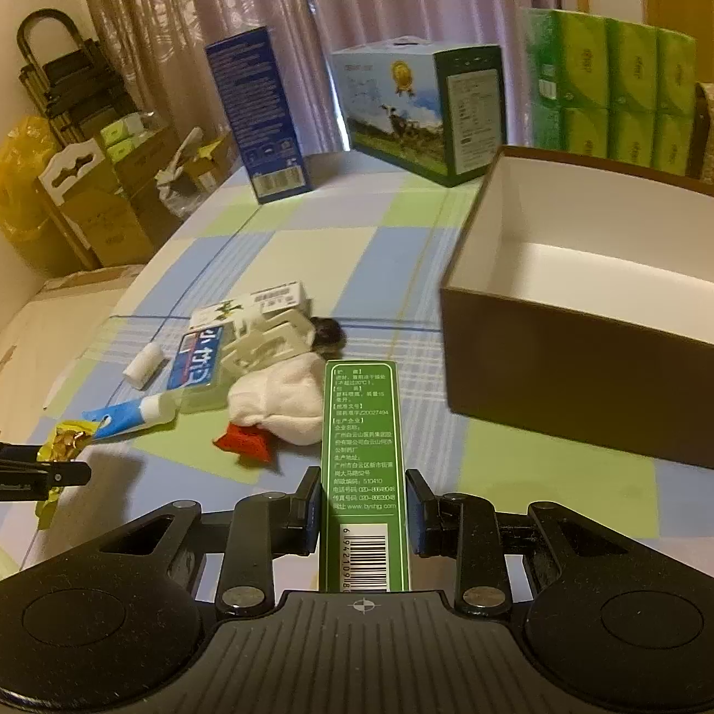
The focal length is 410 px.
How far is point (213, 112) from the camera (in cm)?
134.1
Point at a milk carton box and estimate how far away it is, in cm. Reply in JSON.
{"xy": [414, 116], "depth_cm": 47.9}
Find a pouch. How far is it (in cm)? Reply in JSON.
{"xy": [65, 442], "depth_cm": 28.8}
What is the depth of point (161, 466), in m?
0.320
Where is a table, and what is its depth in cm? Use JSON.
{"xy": [310, 258], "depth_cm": 46.9}
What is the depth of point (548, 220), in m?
0.383
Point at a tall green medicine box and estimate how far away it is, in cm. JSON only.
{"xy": [362, 440], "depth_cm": 13.2}
